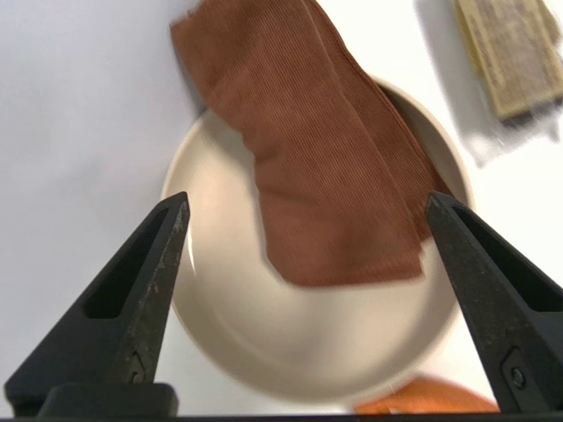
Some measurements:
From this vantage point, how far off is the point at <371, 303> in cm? 24.7cm
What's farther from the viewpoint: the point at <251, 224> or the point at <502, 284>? the point at <251, 224>
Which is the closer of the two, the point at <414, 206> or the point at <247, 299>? the point at <414, 206>
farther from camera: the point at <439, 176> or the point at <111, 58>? the point at <111, 58>
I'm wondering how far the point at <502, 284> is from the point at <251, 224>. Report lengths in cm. 22.2cm
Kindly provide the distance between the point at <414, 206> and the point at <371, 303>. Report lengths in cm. 6.9cm
